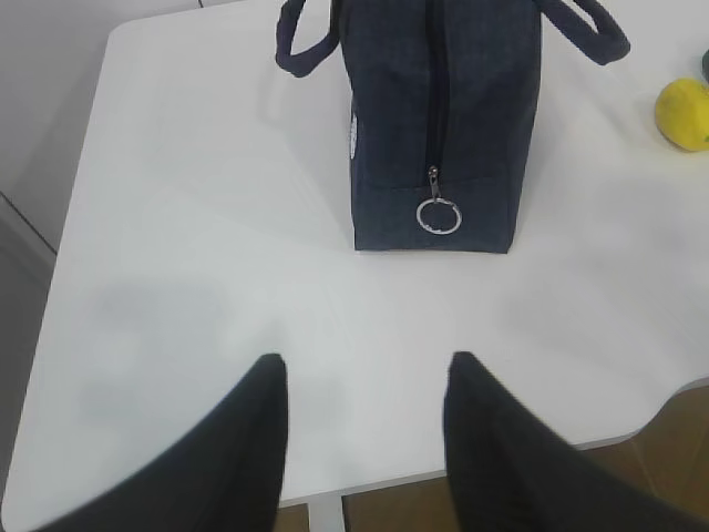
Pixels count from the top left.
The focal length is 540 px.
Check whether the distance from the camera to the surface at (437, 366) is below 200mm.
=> No
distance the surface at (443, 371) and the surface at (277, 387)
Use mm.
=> About 268mm
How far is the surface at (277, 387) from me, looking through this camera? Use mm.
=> About 105mm
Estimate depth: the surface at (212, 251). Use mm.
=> About 439mm
